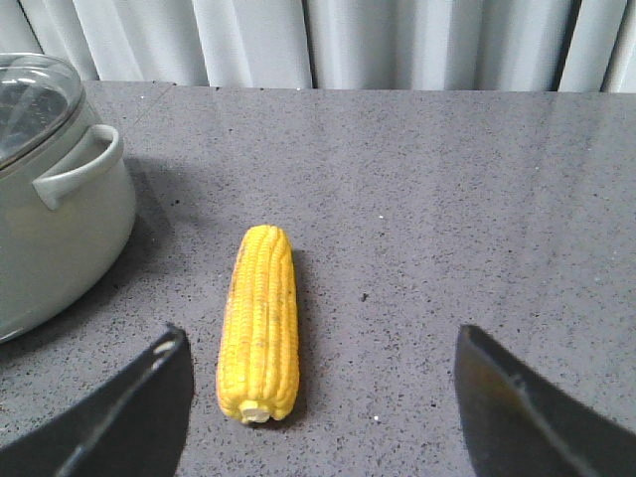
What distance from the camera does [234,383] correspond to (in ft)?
0.921

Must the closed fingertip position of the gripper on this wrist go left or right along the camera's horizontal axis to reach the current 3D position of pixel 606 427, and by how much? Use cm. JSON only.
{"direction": "right", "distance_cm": 4.2}

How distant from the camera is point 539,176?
18.44 inches

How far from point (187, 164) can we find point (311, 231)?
0.186 metres

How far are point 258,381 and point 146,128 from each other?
1.412 ft

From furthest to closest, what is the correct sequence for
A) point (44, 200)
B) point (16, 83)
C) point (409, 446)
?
point (16, 83), point (44, 200), point (409, 446)

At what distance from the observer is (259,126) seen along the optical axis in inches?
23.13

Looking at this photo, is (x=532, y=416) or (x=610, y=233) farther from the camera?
(x=610, y=233)

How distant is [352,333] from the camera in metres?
0.352

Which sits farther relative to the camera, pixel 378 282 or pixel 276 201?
pixel 276 201

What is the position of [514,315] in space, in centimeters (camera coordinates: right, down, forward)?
(13.8, 6.3, 35.2)

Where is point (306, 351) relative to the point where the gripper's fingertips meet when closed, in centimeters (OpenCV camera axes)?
(-1.2, 5.5, 22.7)

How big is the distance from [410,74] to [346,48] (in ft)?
0.312

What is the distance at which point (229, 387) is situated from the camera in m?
0.281

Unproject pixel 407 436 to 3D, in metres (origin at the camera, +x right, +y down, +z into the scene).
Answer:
(0.052, 0.125, 0.294)

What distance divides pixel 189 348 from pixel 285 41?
0.569m

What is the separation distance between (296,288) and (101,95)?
1.562 ft

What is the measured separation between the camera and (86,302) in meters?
0.398

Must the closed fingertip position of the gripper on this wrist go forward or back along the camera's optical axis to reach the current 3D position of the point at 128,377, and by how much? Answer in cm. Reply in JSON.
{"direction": "back", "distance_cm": 2.6}

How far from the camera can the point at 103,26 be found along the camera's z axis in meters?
0.667

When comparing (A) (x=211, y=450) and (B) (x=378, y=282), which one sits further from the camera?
(B) (x=378, y=282)

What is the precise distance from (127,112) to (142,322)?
365 millimetres

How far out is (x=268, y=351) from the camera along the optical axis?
11.59 inches

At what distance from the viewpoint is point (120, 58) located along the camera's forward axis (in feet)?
2.288

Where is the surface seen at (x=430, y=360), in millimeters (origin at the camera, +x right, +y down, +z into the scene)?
(74, 89, 331)

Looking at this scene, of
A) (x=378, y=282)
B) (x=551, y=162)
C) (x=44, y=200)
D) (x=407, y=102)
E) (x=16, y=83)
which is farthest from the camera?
(x=407, y=102)

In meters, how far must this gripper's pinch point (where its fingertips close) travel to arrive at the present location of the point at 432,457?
0.205
